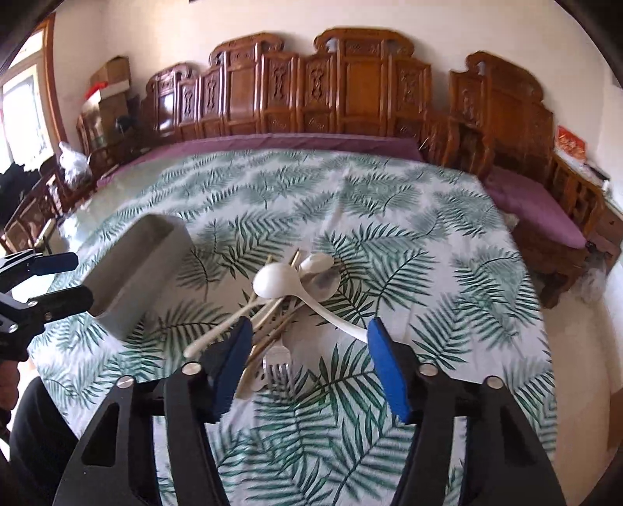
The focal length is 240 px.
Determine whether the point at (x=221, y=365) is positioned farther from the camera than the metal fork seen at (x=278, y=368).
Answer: no
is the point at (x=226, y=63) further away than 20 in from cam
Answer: yes
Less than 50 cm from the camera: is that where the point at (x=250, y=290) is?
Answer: yes
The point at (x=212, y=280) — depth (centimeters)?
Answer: Around 31 cm.
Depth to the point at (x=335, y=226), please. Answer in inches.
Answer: 15 in or so.
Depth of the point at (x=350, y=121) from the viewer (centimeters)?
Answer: Its depth is about 111 cm.
